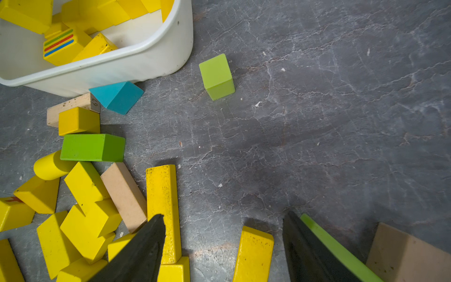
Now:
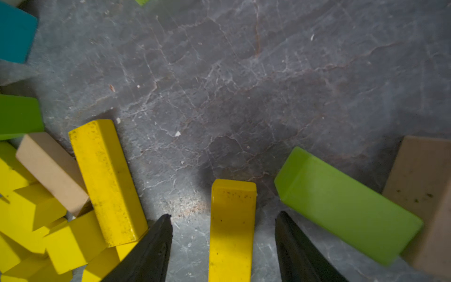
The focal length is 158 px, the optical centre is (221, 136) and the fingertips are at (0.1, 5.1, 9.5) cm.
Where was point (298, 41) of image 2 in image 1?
[309, 144]
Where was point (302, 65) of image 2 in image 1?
[311, 159]
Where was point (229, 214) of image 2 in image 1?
[252, 255]
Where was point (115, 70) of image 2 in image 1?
[186, 133]
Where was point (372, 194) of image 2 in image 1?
[359, 264]
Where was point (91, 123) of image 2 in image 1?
[164, 166]
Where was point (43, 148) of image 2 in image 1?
[122, 175]
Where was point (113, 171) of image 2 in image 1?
[171, 203]
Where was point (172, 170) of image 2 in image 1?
[210, 211]
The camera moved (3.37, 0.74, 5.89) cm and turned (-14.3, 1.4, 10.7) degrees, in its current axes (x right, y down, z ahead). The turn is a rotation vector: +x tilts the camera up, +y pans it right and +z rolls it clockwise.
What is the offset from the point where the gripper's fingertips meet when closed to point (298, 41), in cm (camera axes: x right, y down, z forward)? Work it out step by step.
Same point in image 1: (309, 144)
Lens distortion: small, but non-square pixels can throw off triangulation
Depth by eye ≈ 10.3 cm
Right of the camera ≈ 5.0 cm
Down from the camera ≈ -5.8 cm
Offset = (right, down, depth) − fingertips = (5.0, -5.8, 10.3) − (0.1, 5.1, 9.5) = (4.9, -10.9, 0.8) cm
Between the fingers? no
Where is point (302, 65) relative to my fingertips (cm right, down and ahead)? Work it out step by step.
Same point in image 1: (311, 159)
Lens distortion: small, but non-square pixels can throw off triangulation
Depth by eye ≈ 10.4 cm
Right of the camera ≈ 5.3 cm
Down from the camera ≈ -4.3 cm
Offset = (right, down, depth) − fingertips = (5.3, -4.3, 10.4) − (0.1, 5.1, 9.5) = (5.2, -9.4, 0.9) cm
Between the fingers? no
